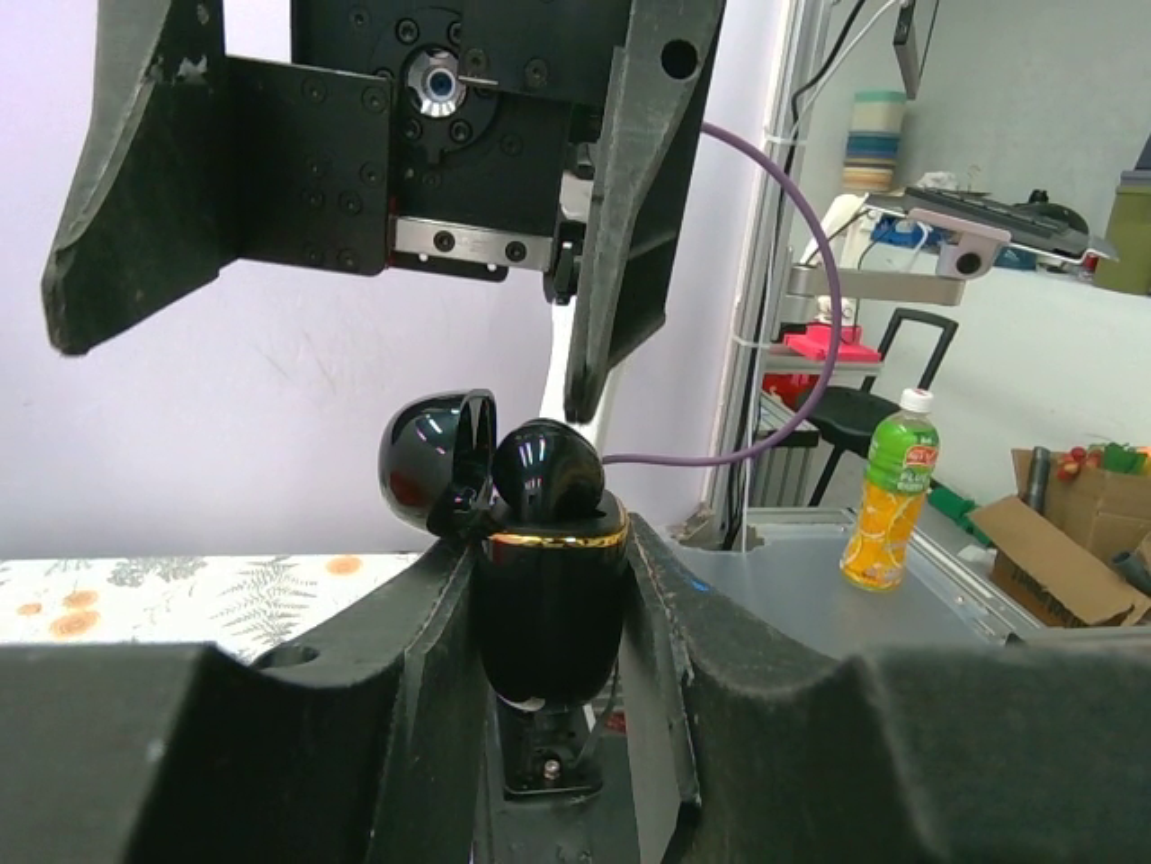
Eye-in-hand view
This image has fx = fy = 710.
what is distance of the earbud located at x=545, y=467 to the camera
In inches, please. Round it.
~4 inches

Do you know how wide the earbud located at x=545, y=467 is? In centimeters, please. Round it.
~2 centimeters

